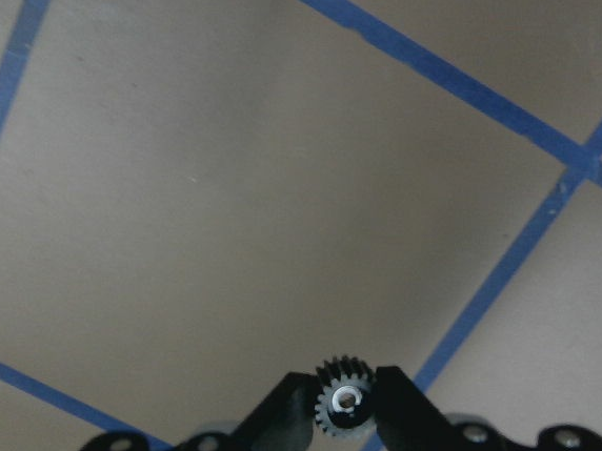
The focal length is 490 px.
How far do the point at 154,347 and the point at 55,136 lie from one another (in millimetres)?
116

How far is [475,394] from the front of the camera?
0.255 metres

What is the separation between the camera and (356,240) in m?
0.233

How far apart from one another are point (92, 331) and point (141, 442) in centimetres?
17.0

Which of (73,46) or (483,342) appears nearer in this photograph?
(73,46)

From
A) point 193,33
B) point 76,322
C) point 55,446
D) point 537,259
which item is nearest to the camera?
point 193,33

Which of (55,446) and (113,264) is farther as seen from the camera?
(55,446)

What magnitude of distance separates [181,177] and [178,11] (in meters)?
0.073

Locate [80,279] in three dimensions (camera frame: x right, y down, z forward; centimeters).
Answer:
(-11.1, 2.7, 24.7)

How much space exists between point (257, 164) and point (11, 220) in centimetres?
12.5

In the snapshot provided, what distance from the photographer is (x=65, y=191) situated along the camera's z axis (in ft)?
0.768

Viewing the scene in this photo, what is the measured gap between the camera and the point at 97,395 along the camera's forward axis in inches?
10.54

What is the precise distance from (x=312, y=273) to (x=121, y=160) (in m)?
0.105

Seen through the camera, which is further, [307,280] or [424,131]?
[307,280]

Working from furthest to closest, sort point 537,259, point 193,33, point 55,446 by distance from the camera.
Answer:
point 55,446 → point 537,259 → point 193,33

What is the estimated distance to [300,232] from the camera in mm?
234

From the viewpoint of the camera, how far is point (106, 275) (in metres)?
0.246

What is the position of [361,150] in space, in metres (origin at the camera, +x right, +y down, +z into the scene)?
(0.028, -0.034, 0.220)

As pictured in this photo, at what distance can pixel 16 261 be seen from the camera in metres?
0.246

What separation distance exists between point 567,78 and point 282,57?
12.4 centimetres

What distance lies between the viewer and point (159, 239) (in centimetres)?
23.9

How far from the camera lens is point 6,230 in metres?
0.242

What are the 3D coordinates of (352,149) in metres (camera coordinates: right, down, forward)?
(0.023, -0.035, 0.220)
